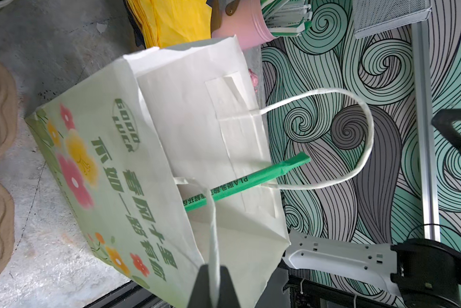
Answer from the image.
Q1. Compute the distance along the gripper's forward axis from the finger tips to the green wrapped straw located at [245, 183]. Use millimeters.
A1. 130 millimeters more.

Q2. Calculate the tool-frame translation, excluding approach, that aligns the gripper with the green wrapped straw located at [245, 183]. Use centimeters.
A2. To center the green wrapped straw located at [245, 183] on the tool axis, the gripper moves 3.8 centimeters to the right and 5.2 centimeters down.

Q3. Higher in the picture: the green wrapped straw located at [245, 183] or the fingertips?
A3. In the picture, the green wrapped straw located at [245, 183] appears higher than the fingertips.

